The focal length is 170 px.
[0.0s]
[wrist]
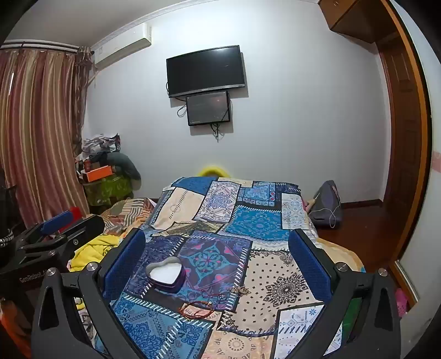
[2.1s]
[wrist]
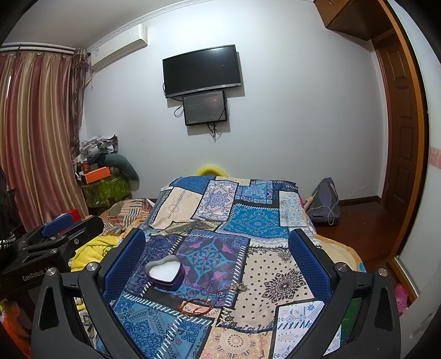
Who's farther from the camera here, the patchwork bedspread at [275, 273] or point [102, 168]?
Of the patchwork bedspread at [275, 273] and point [102, 168], the camera is farther from point [102, 168].
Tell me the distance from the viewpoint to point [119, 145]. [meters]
Measured from the camera, point [119, 145] is 1.79 m away.
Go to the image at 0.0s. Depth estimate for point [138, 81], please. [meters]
Seen from the camera, point [138, 81] lies at a depth of 1.53 m.
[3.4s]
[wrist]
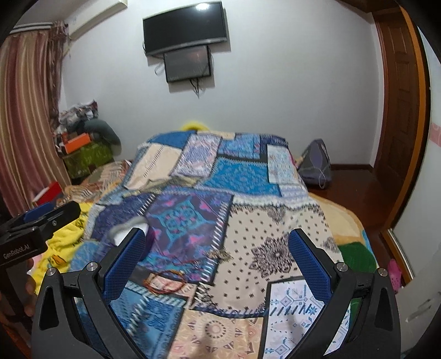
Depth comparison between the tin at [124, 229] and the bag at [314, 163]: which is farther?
Of the tin at [124, 229] and the bag at [314, 163], the more distant from the viewpoint is the bag.
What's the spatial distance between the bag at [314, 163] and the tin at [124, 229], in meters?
The distance separating the bag at [314, 163] and the tin at [124, 229] is roughly 1.46 m.
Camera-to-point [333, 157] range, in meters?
Point [333, 157] is at a depth of 1.51 m.
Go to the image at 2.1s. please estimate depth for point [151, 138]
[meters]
Point [151, 138] lies at roughly 1.70 m from the camera.
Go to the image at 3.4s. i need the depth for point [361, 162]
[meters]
Point [361, 162] has a depth from the camera of 1.48 m.
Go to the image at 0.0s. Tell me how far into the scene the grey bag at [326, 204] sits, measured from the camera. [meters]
Measured from the camera, the grey bag at [326, 204] is 1.29 m away.
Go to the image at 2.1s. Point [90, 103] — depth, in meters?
From the look of it, point [90, 103] is 1.68 m from the camera.
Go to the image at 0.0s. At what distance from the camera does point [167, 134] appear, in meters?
Measured from the camera, point [167, 134] is 1.66 m away.
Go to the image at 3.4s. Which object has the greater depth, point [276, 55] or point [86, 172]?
Of point [276, 55] and point [86, 172], the one farther from the camera is point [86, 172].
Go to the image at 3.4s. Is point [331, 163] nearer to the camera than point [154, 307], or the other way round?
Of point [154, 307] and point [331, 163], the camera is closer to point [154, 307].
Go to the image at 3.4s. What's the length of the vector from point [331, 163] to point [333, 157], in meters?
Straight-line distance, point [331, 163] to point [333, 157]: 0.07 m.
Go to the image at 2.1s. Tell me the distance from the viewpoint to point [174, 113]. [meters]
The distance between the lens and point [174, 113] is 1.57 m.
